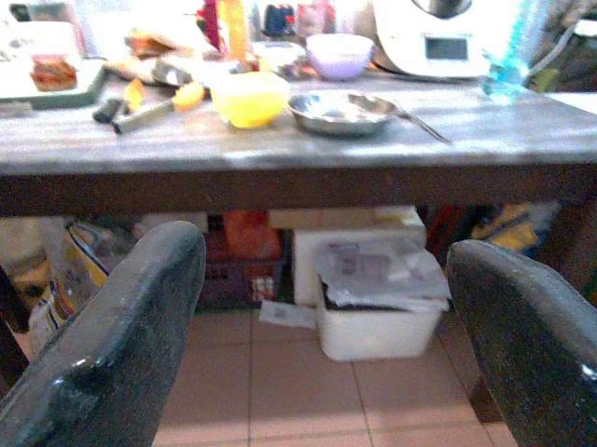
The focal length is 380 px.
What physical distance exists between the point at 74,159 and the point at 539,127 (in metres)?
0.637

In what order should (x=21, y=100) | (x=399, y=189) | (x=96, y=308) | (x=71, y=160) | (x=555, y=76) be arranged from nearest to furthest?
(x=96, y=308) < (x=71, y=160) < (x=399, y=189) < (x=21, y=100) < (x=555, y=76)

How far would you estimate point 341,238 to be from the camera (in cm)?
105.1

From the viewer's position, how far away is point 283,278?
1204 mm

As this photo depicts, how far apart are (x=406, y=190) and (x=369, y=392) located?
647mm

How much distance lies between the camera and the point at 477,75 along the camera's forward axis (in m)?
0.804

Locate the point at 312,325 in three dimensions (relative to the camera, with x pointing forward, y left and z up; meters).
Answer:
(1.123, -0.028, -0.311)

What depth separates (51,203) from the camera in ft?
1.549

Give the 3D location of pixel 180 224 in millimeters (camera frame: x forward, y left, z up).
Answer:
(95, 31, -1)

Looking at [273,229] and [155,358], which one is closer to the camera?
[155,358]

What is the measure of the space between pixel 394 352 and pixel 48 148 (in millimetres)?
912

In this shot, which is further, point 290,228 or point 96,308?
point 290,228

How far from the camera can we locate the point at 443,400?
0.935m

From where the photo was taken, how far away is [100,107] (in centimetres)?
55.3

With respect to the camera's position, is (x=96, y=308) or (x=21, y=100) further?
(x=21, y=100)

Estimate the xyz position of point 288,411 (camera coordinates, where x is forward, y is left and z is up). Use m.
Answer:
(0.910, 0.034, -0.461)

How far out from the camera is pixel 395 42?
810mm

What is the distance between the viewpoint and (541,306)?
2.60 inches

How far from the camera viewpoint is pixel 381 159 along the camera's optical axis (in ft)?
1.527

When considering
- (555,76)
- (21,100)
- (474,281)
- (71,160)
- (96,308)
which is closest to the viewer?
(96,308)

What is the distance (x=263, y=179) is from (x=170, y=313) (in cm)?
40.6

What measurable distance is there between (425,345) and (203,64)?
86.6 centimetres

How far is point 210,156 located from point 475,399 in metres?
0.862
